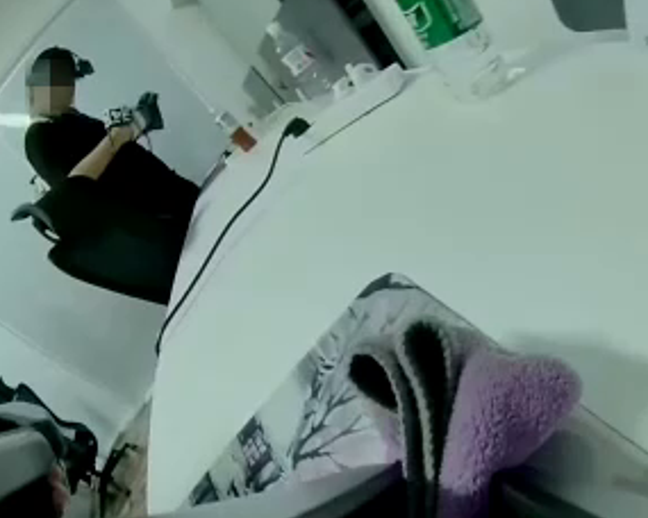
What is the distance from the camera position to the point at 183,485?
0.807 feet

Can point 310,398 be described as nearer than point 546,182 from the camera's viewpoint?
No

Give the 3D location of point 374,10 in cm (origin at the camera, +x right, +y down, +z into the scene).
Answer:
(6.3, -48.4, 60.7)

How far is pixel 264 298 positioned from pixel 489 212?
0.722 ft

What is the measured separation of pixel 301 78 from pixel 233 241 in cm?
44.4

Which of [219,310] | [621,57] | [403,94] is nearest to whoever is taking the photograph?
[621,57]

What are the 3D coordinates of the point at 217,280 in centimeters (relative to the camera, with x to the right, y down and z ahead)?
(-14.6, 2.8, 49.3)

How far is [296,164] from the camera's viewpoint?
2.016 ft

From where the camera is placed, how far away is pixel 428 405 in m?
0.086

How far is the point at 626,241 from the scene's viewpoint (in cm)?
10.6

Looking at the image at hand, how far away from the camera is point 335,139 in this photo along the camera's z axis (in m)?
0.555

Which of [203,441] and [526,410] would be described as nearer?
[526,410]

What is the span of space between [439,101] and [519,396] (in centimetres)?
36.9

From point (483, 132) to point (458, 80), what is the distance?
77 mm

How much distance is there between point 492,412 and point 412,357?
0.027 m

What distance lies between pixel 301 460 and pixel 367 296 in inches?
4.05

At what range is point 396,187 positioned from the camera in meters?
0.287

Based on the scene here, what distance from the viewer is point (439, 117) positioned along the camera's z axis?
0.332m

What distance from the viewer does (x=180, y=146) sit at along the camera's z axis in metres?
2.686

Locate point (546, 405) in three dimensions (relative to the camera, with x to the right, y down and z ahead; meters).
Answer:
(0.059, 0.041, 0.074)

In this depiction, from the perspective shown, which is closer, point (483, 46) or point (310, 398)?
point (310, 398)

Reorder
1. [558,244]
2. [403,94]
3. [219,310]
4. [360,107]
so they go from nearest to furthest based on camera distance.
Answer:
[558,244]
[219,310]
[403,94]
[360,107]

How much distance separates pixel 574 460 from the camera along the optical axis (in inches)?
3.00
